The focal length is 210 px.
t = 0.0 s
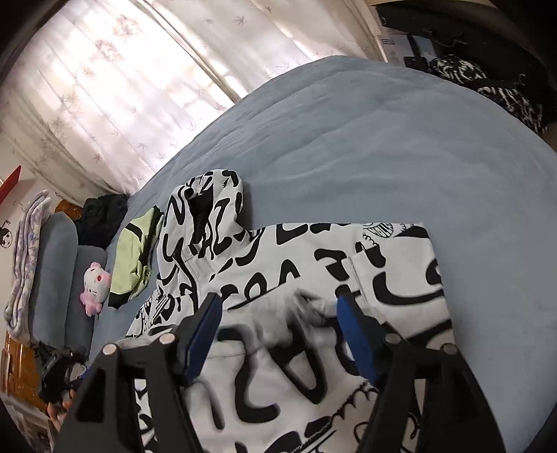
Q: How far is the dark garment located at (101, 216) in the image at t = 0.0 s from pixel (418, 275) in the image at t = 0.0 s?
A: Roughly 1.485 m
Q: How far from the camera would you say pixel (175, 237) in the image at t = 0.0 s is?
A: Roughly 0.425 m
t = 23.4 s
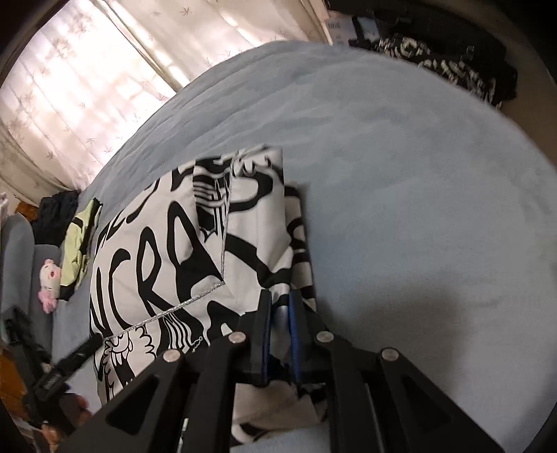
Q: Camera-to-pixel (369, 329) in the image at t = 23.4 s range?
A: Roughly 0.128 m
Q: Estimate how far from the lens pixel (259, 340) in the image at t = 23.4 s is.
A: Roughly 0.079 m
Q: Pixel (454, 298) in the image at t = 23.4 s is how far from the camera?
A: Roughly 0.109 m
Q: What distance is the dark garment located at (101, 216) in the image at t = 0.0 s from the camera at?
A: Roughly 0.976 m
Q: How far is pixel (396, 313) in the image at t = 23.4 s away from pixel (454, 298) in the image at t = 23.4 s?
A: Roughly 0.047 m
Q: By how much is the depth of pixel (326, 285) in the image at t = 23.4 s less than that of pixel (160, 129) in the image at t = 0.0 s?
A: 0.797 m
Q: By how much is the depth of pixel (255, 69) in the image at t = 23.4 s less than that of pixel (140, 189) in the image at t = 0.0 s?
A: 0.642 m
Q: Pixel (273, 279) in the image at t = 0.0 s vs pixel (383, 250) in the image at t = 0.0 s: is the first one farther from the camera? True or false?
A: True
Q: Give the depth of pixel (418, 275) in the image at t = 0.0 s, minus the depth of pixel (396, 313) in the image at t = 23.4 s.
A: 0.038 m
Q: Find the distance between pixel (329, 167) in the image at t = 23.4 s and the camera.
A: Roughly 0.207 m
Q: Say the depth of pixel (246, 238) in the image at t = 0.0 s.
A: Roughly 0.329 m
